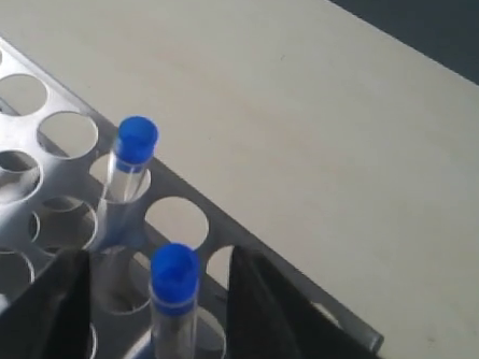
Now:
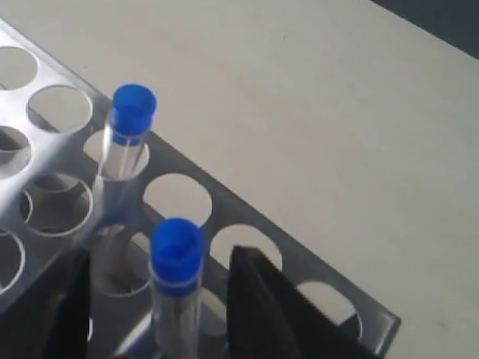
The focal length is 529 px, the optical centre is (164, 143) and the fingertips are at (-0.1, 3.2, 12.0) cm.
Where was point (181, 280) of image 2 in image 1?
[178, 301]
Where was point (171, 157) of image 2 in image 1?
[171, 180]
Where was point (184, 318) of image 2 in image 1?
[181, 335]
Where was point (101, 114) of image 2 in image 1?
[106, 139]
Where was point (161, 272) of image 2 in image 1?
[160, 293]
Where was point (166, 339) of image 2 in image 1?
[164, 354]
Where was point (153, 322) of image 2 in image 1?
[152, 339]
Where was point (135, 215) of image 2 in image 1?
[136, 235]
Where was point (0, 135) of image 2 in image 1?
[11, 159]
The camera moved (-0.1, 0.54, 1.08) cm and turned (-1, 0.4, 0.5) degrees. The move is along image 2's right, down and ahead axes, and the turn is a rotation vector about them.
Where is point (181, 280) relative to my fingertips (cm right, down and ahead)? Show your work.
Match in image 1: (178, 301)
Lens distortion: small
Without the rotation = (178, 301) rotated by (1, -0.4, -0.5) degrees = (176, 291)
Shift in y = 291 - 280 = 11 px
Pixels from centre = 291 - 143 = 148 px
Depth = (focal length · move down - pixels from centre · move ahead) / shift = (529 · 0.54 - 148 · 1.08) / 11 = (285.66 - 159.84) / 11 = 125.82 / 11 = 11.4 cm
Right of the camera = (x - centre x) · depth / focal length = (181 - 164) · 11.4 / 529 = 0.4 cm
Down from the camera = (y - centre y) · depth / focal length = (280 - 143) · 11.4 / 529 = 3.0 cm
Offset = (right, down, depth) - fingertips = (0.4, 3.0, 11.4) - (-0.1, 3.2, 12.0) = (0.5, -0.2, -0.6) cm
Between the fingers? yes
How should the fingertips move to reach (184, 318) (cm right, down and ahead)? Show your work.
Match in image 1: (181, 335)
Lens distortion: small
Without the rotation = (181, 335) rotated by (1, -0.4, -0.5) degrees = (179, 324)
Shift in y = 324 - 318 = 6 px, too small to triangulate
Depth ≈ 13.1 cm
Right of the camera = (x - centre x) · depth / focal length = (184 - 164) · 13.1 / 529 = 0.5 cm
Down from the camera = (y - centre y) · depth / focal length = (318 - 143) · 13.1 / 529 = 4.3 cm
Offset = (right, down, depth) - fingertips = (0.5, 4.3, 13.1) - (-0.1, 3.2, 12.0) = (0.6, 1.1, 1.1) cm
Between the fingers? maybe
